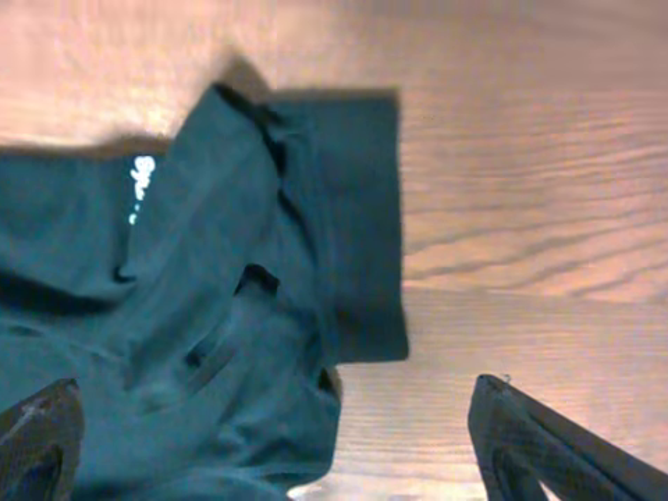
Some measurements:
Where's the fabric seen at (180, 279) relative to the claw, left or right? Going by the photo, left.
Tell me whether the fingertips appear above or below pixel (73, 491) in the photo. In the photo, the fingertips are above pixel (73, 491).
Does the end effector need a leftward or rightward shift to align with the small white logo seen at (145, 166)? Left, that's it.
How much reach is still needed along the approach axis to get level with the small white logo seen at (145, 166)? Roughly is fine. 23 cm along the approach axis.
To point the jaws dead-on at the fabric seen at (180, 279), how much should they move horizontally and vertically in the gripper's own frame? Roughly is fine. You'd move 7 cm left and 9 cm down.
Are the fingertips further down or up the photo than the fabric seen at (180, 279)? In the photo, the fingertips appear further down.
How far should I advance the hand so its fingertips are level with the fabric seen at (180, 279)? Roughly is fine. 22 cm forward.
